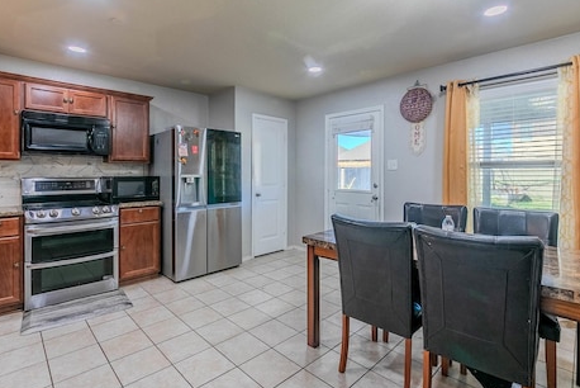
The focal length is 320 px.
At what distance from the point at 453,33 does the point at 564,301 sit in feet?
7.26

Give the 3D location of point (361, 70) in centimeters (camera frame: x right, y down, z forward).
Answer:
(82, -144, 368)

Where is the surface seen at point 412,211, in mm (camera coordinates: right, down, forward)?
(1050, 136, 2851)

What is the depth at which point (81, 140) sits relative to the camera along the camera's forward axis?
3347 millimetres

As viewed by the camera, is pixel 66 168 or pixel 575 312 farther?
pixel 66 168

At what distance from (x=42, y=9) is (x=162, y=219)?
2.36 meters

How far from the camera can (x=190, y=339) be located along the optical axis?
2.50 m

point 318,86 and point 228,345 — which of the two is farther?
point 318,86

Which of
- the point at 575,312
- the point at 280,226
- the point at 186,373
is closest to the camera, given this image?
the point at 575,312

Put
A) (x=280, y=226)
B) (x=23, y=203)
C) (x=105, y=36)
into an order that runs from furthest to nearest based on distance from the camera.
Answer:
(x=280, y=226)
(x=23, y=203)
(x=105, y=36)

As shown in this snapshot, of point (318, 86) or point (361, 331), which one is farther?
point (318, 86)

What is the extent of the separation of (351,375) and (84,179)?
3291 mm

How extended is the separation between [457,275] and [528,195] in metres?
2.10

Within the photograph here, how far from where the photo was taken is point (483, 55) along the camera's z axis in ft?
10.6

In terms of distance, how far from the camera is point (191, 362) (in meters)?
2.21

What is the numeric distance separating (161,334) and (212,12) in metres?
2.50

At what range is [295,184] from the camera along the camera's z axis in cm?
526

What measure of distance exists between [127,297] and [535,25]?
438 cm

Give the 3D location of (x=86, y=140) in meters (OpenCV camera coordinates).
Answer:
(-2.22, -0.60, 3.36)

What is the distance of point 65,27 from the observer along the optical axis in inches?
96.0

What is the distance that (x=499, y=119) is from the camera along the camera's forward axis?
318 centimetres

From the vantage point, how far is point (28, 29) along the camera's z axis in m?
2.47

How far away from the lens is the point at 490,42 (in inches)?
115
